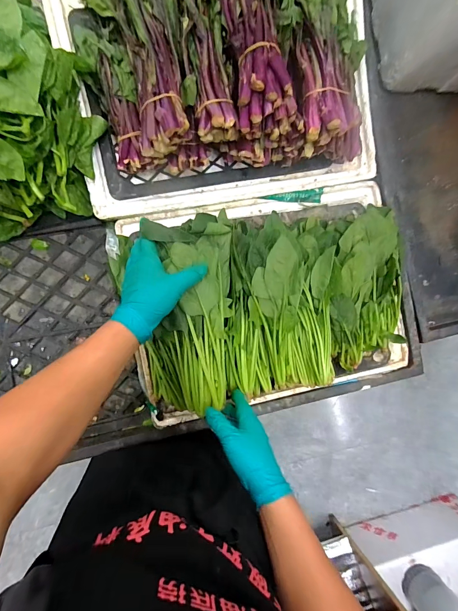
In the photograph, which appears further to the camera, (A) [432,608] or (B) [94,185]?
(A) [432,608]

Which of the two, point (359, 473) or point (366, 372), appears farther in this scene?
point (359, 473)

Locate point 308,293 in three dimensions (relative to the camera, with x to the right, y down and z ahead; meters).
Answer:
(0.135, -0.019, 0.534)

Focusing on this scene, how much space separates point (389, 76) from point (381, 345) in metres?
0.56

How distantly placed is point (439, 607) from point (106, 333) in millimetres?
1298

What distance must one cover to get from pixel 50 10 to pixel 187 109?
0.27 meters

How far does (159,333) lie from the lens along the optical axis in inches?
19.22

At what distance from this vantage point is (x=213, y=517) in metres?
0.34

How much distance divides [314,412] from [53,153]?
4.009ft

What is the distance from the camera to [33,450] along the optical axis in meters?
0.28

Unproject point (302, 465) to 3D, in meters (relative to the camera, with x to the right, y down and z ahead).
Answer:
(0.299, 0.650, 1.285)

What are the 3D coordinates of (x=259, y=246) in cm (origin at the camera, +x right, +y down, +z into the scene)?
(4.5, -8.8, 47.8)

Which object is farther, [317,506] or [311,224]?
[317,506]

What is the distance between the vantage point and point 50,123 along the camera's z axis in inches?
17.60

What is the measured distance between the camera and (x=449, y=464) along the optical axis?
4.344 feet

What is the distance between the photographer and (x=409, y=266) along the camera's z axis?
0.62 m

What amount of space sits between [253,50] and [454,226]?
569 mm

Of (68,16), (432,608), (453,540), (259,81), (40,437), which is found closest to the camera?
(40,437)

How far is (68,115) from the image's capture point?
46.7cm

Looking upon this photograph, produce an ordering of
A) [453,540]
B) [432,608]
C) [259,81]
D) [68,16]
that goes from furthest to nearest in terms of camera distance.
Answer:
[453,540] > [432,608] > [68,16] > [259,81]

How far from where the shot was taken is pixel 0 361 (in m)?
0.56

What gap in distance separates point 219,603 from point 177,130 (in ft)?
1.66

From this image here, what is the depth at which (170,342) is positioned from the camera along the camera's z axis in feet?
1.55
